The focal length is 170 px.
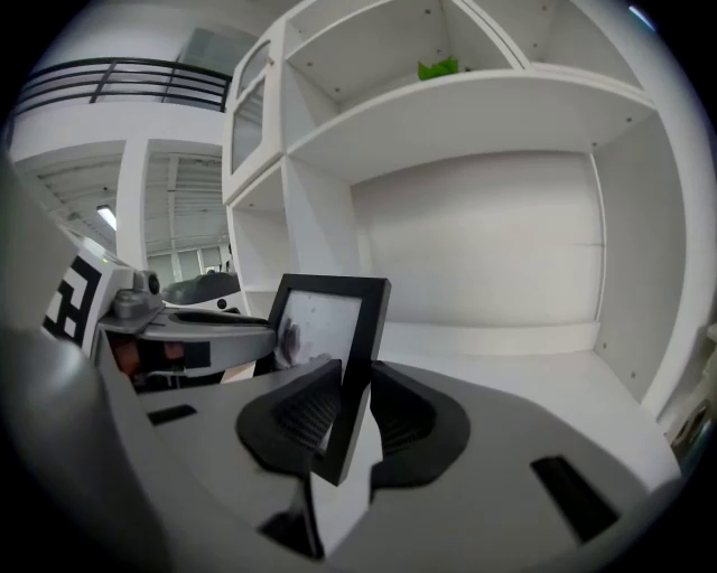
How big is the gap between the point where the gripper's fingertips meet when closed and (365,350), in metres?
0.014

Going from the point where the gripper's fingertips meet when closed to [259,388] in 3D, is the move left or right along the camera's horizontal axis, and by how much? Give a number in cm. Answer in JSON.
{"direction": "left", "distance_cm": 3.8}

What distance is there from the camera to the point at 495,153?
0.287 metres

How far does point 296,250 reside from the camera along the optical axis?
11.33 inches

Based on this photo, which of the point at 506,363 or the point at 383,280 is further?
the point at 506,363

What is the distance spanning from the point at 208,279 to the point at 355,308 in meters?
0.946

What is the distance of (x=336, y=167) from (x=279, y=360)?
15.50 inches

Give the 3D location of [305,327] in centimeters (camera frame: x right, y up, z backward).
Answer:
(-4.4, -3.8, -13.4)

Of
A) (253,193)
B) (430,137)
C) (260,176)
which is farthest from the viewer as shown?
(253,193)

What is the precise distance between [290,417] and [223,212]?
15.090 feet

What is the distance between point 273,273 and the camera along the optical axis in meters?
0.522

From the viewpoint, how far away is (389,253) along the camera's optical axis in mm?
508

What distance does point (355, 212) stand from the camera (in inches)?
21.02

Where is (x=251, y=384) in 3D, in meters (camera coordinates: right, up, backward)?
(-0.051, -0.049, -0.066)

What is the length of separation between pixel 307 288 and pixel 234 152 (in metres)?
0.509

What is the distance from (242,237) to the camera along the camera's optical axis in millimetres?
428

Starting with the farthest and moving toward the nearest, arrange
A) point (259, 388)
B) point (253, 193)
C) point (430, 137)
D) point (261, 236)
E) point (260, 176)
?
point (261, 236), point (253, 193), point (260, 176), point (430, 137), point (259, 388)

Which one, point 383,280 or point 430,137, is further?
point 430,137

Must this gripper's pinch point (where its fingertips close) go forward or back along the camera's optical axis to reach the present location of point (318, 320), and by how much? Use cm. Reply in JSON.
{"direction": "forward", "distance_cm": 2.4}

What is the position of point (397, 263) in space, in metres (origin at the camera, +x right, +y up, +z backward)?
(0.117, 0.055, -0.501)

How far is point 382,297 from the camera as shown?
0.119 m

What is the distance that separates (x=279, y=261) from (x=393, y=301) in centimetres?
40.3

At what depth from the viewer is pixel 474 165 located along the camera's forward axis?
0.324 meters

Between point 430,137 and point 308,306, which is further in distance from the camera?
point 430,137

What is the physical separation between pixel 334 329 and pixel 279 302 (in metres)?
0.062

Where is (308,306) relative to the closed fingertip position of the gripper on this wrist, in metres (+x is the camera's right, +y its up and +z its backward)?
(-0.034, 0.033, -0.031)

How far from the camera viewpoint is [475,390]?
6.0cm
